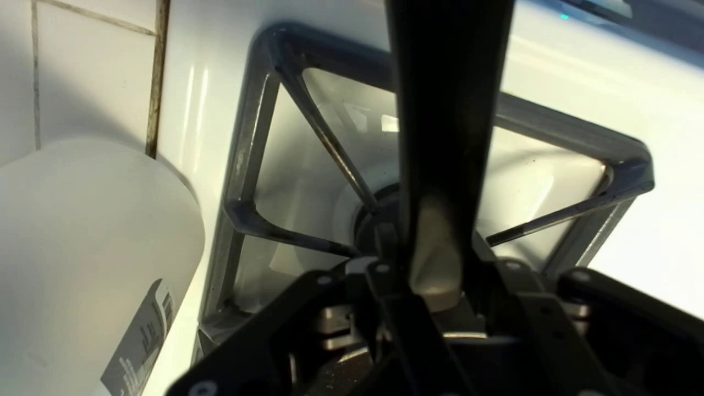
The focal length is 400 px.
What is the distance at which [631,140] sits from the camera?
0.835 feet

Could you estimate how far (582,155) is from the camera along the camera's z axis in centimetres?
27.2

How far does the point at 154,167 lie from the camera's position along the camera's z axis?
0.774 feet

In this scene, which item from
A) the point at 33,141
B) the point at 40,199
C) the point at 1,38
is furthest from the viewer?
the point at 33,141

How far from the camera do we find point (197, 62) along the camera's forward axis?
22.1 cm

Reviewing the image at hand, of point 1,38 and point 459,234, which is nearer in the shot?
point 459,234

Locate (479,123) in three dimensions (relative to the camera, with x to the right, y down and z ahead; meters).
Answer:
(0.032, -0.020, 0.104)

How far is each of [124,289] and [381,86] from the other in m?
0.165

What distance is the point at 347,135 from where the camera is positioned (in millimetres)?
256

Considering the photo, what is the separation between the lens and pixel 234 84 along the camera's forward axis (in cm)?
22.9

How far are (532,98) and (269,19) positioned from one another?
158mm

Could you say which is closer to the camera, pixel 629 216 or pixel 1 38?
pixel 1 38

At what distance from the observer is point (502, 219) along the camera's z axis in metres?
0.308

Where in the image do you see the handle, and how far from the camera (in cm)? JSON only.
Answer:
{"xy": [448, 99], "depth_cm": 10.1}

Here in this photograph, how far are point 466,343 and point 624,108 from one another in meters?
0.222

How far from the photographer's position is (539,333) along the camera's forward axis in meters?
0.089

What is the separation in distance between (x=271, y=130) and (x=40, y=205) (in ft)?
0.398

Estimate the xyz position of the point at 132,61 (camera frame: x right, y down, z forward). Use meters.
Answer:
(-0.121, -0.076, 0.219)
